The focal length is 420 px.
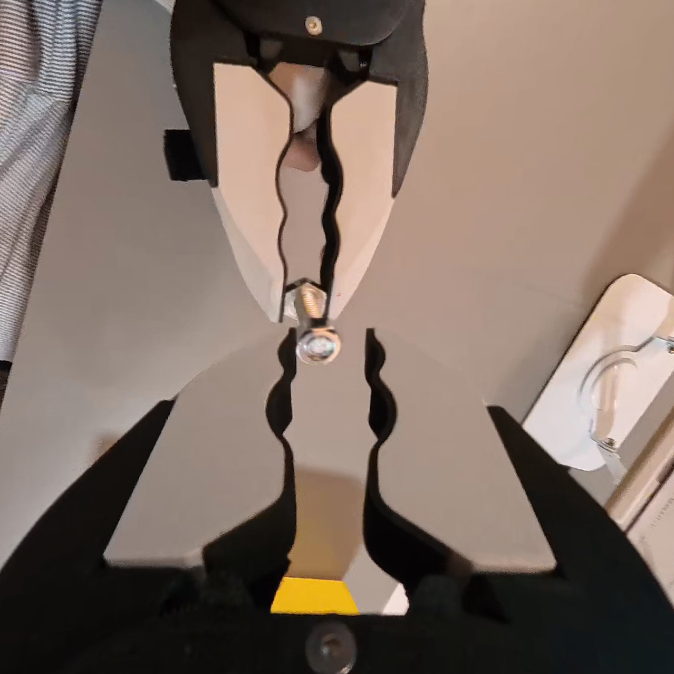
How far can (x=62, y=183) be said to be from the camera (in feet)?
0.916

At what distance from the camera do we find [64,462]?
1.128 feet

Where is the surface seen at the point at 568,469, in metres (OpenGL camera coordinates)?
(0.295, -0.173, -0.537)

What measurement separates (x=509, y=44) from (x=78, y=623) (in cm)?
41.0

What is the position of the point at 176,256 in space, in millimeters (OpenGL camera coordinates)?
(-118, 57, -315)

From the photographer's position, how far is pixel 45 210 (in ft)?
1.181

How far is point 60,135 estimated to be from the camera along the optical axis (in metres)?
0.345

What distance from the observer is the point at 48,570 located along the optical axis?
60 millimetres

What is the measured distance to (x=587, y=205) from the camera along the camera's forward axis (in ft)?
1.319

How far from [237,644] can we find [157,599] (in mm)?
15

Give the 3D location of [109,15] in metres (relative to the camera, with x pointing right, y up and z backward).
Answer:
(-0.133, 0.186, -0.257)

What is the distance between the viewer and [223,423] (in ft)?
0.288

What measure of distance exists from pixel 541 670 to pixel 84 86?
34.0 cm

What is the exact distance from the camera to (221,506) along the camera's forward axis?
2.76 inches

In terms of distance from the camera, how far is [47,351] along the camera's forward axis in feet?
1.022

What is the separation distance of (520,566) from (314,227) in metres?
0.302
